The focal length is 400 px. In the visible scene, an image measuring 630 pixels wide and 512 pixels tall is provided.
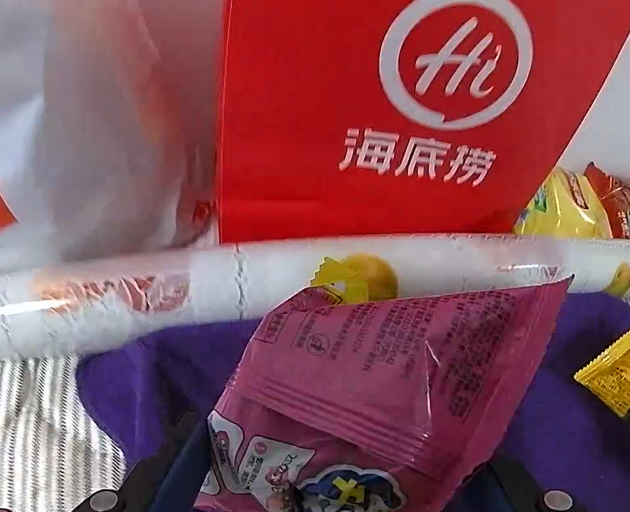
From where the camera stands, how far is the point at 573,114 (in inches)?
8.20

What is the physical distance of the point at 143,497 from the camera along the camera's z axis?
0.217 feet

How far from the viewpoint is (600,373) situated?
163 mm

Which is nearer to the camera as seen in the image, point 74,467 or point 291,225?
point 74,467

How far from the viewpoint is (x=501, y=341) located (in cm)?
8.8

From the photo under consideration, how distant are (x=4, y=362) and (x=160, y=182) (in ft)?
0.475

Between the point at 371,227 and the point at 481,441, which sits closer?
the point at 481,441

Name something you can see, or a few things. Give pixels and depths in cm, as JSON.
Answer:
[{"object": "red paper bag", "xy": [402, 58], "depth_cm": 17.3}]

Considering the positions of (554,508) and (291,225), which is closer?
(554,508)

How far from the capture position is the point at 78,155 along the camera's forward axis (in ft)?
0.510

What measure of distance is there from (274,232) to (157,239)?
0.072 meters

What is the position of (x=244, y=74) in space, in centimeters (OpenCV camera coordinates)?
(-3.2, -8.4, 16.9)

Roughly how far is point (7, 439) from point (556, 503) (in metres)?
0.242

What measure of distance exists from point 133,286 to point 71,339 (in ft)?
0.142

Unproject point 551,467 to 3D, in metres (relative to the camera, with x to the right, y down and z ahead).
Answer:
(0.145, 0.124, 0.188)

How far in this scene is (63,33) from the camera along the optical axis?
11.4 centimetres

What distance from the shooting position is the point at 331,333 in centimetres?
9.9

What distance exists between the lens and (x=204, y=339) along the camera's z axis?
0.182 m
